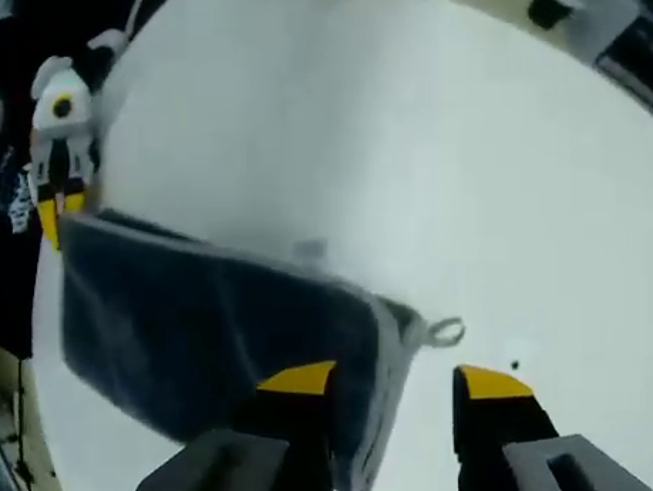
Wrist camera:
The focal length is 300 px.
The scene depth at the spot at pixel column 192, row 204 is 27 centimeters.
The scene depth at the spot at pixel column 333, row 275 is 25 centimeters.
The scene depth at the spot at pixel column 360, row 449 is 20 centimeters.
The scene depth at the spot at pixel column 426, row 180 is 26 centimeters.
The scene depth at the spot at pixel column 635, row 265 is 24 centimeters.
